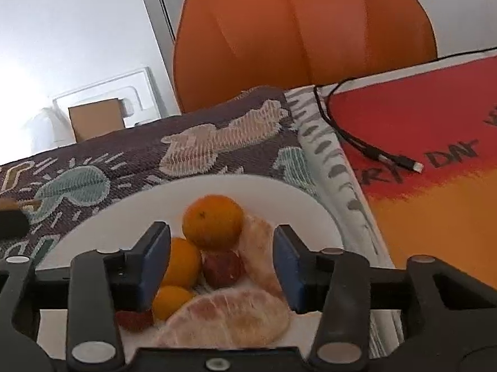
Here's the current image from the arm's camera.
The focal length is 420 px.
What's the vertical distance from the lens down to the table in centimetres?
The camera is at 20.4 centimeters.

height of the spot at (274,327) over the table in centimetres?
Its height is 2.2 centimeters.

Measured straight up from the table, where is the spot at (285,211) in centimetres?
It's 3.7 centimeters up.

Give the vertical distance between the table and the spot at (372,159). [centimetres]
It's 0.0 centimeters up.

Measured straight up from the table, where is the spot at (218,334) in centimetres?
It's 2.5 centimeters up.

